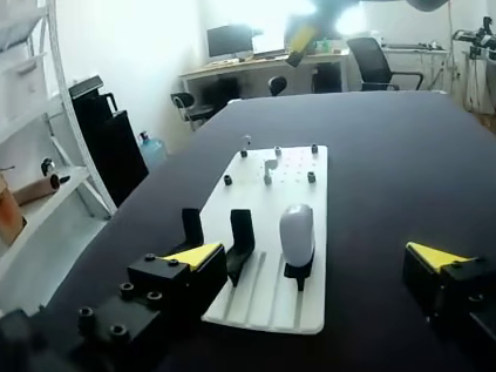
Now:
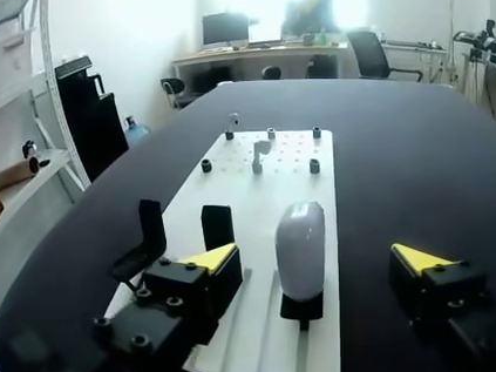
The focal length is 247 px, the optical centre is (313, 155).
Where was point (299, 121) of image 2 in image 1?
[302, 137]
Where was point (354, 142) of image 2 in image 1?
[349, 155]
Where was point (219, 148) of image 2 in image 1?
[236, 165]
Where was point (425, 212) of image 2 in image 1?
[397, 210]
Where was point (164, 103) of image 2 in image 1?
[176, 117]
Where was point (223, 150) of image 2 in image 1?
[240, 167]
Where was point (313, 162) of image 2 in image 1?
[310, 174]
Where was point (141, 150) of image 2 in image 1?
[167, 170]
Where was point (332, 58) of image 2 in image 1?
[335, 65]
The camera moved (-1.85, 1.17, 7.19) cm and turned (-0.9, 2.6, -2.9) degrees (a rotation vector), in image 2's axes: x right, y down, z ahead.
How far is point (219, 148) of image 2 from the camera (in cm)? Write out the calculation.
Match in image 1: (236, 165)
Lens distortion: too large to triangulate
Depth ≈ 30.7 cm
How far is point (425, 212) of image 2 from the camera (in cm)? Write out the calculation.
Match in image 1: (397, 210)
Lens distortion: too large to triangulate
Depth ≈ 19.9 cm
